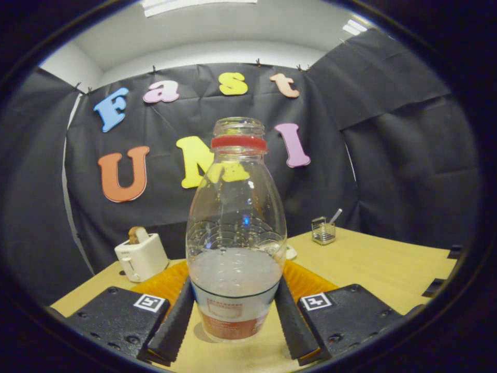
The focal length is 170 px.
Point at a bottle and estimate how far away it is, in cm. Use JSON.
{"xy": [236, 223], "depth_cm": 8.2}
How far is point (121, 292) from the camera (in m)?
0.062
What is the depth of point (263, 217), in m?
0.085
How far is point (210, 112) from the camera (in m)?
0.830
